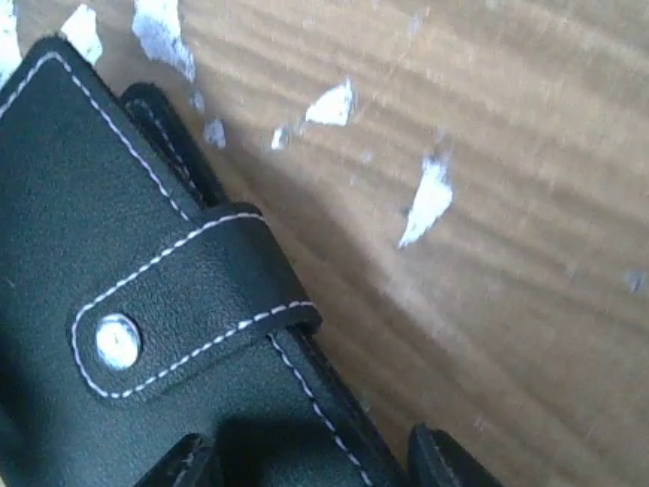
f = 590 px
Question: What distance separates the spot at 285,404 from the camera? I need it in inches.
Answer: 3.5 inches

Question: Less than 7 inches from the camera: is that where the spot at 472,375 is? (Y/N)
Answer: Y

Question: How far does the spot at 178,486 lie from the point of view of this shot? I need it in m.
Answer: 0.074 meters

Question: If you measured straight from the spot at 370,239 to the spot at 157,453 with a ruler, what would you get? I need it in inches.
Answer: 2.0 inches

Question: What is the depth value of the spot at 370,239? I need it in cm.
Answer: 10.0 centimeters

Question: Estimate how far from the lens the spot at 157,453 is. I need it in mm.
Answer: 97 millimeters

